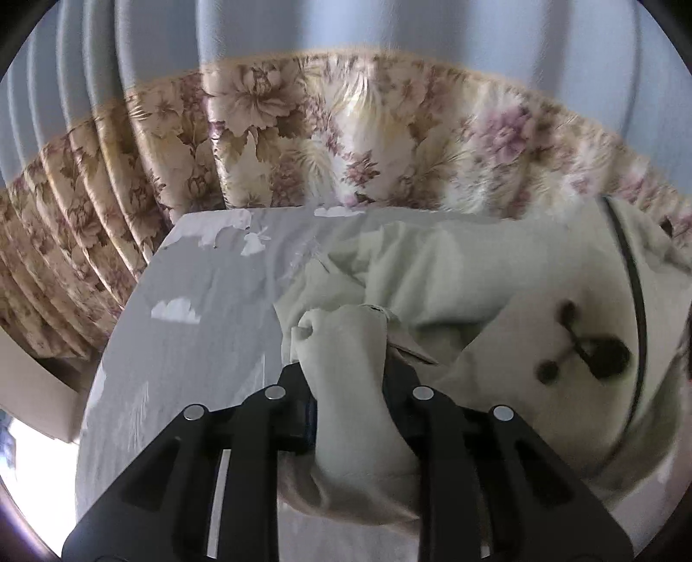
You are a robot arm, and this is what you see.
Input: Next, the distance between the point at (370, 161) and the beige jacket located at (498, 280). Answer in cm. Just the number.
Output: 26.1
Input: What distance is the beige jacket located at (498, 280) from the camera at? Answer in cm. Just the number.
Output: 19.4
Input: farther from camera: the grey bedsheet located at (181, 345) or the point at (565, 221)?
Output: point at (565, 221)
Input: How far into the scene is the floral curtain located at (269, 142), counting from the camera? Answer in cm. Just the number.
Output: 39.7
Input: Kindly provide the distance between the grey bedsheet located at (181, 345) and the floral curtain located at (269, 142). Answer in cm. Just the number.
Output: 34.2
